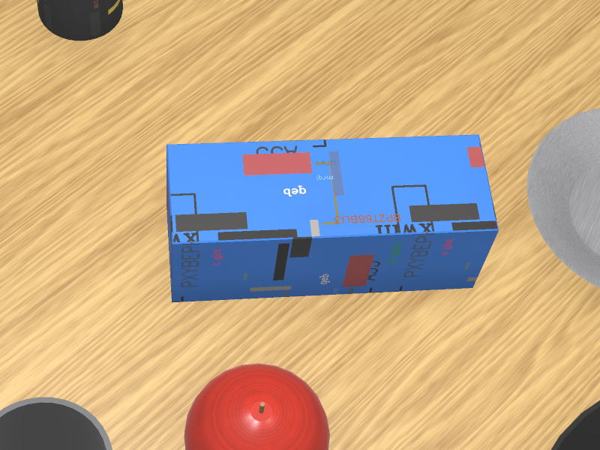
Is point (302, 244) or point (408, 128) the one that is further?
point (408, 128)

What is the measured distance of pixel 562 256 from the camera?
82.4cm

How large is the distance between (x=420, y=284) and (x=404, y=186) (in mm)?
78

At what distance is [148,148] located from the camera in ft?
2.831

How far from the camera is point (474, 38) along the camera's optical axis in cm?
93.9

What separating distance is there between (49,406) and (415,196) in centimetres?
25.8

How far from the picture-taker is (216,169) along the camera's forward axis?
768 mm

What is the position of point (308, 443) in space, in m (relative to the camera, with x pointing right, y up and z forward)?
(0.005, -0.121, 0.696)

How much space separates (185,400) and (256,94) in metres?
0.238

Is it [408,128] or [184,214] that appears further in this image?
[408,128]

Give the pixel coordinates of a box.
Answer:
(327, 217)

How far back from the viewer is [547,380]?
0.802 meters

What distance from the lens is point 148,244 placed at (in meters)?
0.825

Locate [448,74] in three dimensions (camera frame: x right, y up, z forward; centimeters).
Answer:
(10.9, 11.0, 91.9)

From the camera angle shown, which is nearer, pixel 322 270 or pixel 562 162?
pixel 322 270

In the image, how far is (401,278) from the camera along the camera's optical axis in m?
0.808

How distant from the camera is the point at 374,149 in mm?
786

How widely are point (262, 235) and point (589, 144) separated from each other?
272 millimetres
